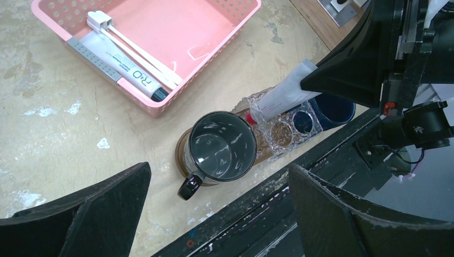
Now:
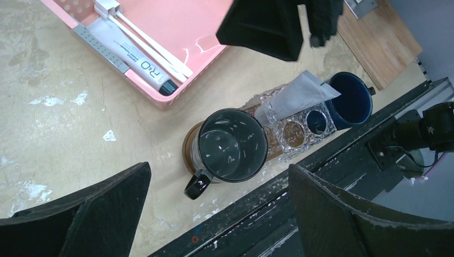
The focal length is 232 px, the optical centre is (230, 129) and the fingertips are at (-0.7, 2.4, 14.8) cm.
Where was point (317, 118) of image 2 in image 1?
[304, 120]
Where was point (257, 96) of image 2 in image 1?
[245, 99]
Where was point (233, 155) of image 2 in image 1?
[224, 158]
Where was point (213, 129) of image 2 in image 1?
[203, 134]
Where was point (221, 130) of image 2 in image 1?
[211, 134]
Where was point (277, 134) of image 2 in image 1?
[265, 134]
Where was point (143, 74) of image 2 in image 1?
[135, 82]
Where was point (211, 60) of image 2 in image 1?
[199, 67]
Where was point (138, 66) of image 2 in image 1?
[130, 75]
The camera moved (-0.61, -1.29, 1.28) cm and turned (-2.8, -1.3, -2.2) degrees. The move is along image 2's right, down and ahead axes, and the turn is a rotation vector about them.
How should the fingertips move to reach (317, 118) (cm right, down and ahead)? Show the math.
Same point in image 1: (304, 120)
Lens distortion: small
With the camera's turn undone = (304, 120) rotated by (2.8, 1.3, 2.2) degrees = (311, 111)
Shift in y = 111 - 118 = -7 px, too small to triangulate
Estimated depth ≈ 33.9 cm
Right of the camera = (x - centre x) * depth / focal length = (317 - 230) * 33.9 / 232 = 12.7 cm
Down from the camera = (y - centre y) * depth / focal length = (118 - 129) * 33.9 / 232 = -1.6 cm
Offset = (right, down, depth) - fingertips = (12.7, -1.6, 33.9) - (-0.7, 2.4, 14.8) = (13.4, -4.0, 19.1) cm
Between the fingers? no
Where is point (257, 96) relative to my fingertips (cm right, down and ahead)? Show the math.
Same point in image 1: (245, 99)
Lens distortion: small
With the camera's turn undone = (245, 99) rotated by (2.8, 1.3, 2.2) degrees = (252, 88)
Shift in y = 88 - 96 = -8 px, too small to triangulate
Estimated depth ≈ 31.9 cm
Right of the camera = (x - centre x) * depth / focal length = (257 - 230) * 31.9 / 232 = 3.7 cm
Down from the camera = (y - centre y) * depth / focal length = (96 - 129) * 31.9 / 232 = -4.5 cm
Offset = (right, down, depth) - fingertips = (3.7, -4.5, 31.9) - (-0.7, 2.4, 14.8) = (4.4, -6.9, 17.1) cm
Between the fingers? no
